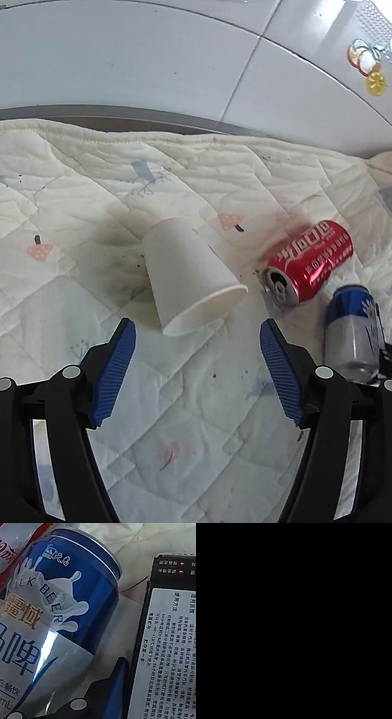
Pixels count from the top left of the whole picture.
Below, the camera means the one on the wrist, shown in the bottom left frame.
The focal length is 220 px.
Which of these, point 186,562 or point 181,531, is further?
point 181,531

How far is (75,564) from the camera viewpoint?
3.96 inches

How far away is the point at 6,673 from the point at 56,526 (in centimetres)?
11.1

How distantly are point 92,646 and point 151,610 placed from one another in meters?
0.037

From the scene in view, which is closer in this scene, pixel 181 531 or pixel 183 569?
pixel 183 569

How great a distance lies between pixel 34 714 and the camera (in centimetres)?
10.0

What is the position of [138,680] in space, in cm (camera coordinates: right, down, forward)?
(1.9, 3.0, 10.6)

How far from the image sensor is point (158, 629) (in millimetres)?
112

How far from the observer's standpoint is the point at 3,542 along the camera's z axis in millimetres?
143

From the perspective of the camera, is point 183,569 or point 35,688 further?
point 183,569

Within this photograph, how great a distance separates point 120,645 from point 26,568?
7.2cm

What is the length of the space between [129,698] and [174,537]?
11.3 cm

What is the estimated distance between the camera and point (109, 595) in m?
0.111

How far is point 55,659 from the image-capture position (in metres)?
0.096

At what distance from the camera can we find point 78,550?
0.102 meters

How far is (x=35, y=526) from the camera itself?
143 millimetres

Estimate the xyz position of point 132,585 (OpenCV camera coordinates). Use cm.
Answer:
(2.3, -2.4, 14.8)
